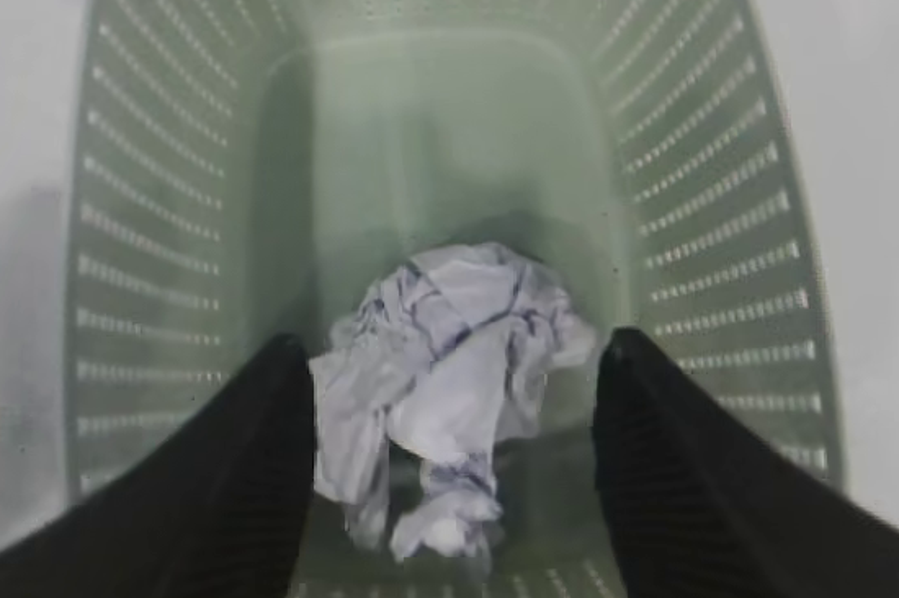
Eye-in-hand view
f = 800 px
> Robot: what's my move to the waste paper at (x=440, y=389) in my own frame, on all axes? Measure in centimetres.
Reaching the waste paper means the fingers travel 0.2 cm to the left, 5.6 cm down and 6.2 cm forward.
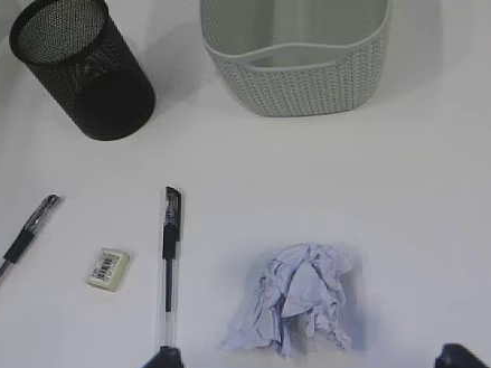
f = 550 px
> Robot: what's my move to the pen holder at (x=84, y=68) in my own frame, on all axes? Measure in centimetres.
Reaching the pen holder means the fingers travel 16.8 cm to the left, 2.1 cm up and 36.3 cm forward.
